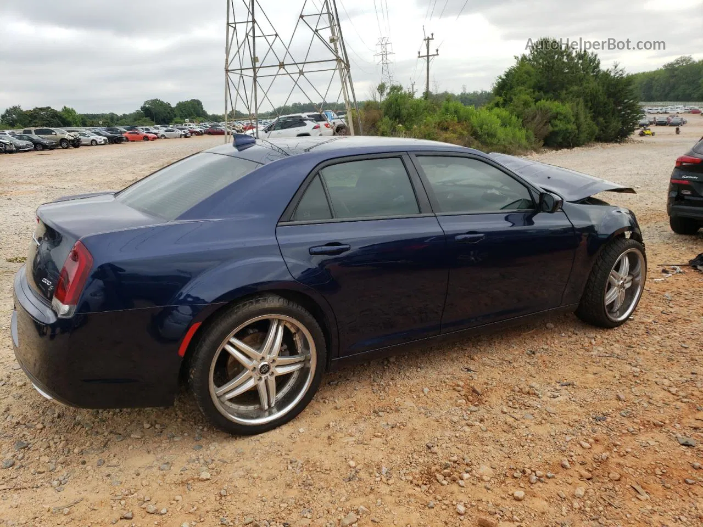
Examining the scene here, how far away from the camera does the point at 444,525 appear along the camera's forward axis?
2.36 metres

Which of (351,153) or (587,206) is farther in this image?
(587,206)

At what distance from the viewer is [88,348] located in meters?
2.52

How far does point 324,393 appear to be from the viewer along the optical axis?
11.4 feet

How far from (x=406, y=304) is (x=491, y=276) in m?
0.66

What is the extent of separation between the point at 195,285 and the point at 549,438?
6.61 ft

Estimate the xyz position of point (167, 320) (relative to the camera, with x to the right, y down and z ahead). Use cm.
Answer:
(-86, 27, 258)

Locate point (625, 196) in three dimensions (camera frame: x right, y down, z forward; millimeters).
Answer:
(5518, -1353, 11070)

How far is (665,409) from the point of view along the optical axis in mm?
3240

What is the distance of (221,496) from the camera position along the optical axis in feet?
8.30

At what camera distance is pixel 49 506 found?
245 cm

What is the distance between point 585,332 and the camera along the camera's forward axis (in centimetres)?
436

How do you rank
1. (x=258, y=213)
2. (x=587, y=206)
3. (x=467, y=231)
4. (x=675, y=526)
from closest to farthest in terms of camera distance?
(x=675, y=526), (x=258, y=213), (x=467, y=231), (x=587, y=206)

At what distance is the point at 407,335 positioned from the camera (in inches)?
133

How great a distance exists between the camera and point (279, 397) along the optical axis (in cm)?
304

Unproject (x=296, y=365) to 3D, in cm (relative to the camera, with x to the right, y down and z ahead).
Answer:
(-30, 56, 303)

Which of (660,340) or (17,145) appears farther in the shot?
(17,145)

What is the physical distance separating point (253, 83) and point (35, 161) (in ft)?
42.7

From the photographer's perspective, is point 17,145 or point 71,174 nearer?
point 71,174

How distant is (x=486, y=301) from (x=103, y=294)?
2.31 m

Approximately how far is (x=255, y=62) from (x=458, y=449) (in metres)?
17.8

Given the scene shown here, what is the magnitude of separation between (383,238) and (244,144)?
119cm

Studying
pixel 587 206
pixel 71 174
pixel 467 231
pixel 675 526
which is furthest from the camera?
pixel 71 174
